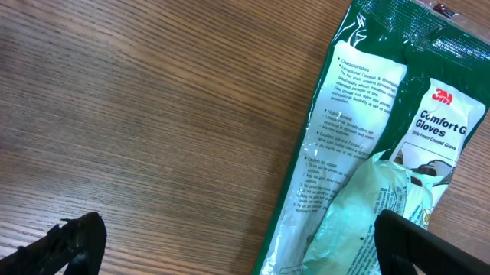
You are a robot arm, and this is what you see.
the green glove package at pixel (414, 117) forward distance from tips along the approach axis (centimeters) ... 8.9
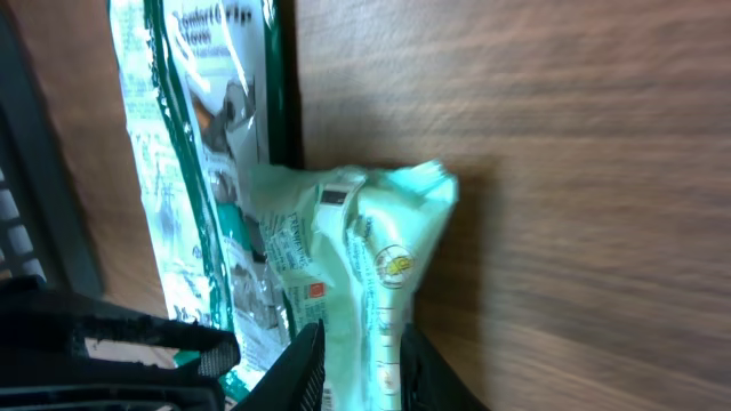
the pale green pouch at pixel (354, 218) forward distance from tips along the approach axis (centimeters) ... 3.2
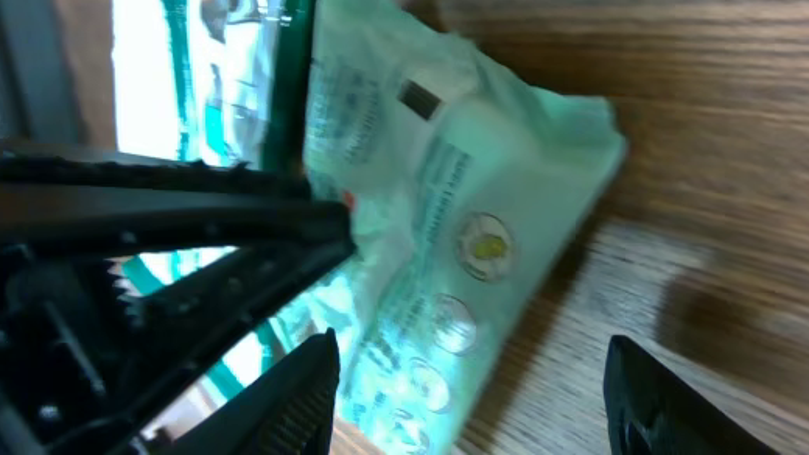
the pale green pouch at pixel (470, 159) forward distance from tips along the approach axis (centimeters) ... 1.5
